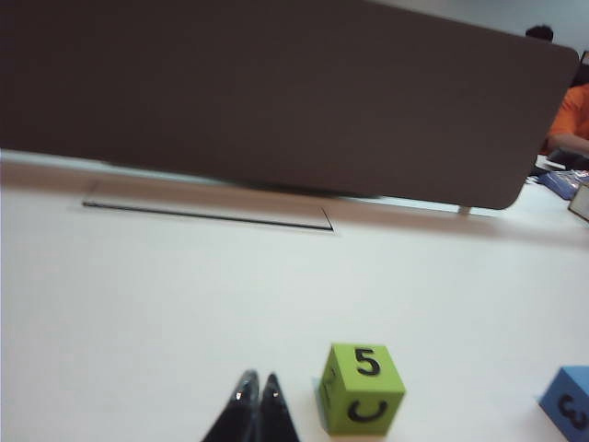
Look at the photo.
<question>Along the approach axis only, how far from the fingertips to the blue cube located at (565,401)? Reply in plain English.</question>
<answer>Moving straight along its axis, the tool tip reaches the level of the blue cube located at (565,401) after 7.7 in.</answer>
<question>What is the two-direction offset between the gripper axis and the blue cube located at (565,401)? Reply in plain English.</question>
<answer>The sideways and vertical offset from the gripper's axis to the blue cube located at (565,401) is 9.8 in right and 9.9 in down.</answer>
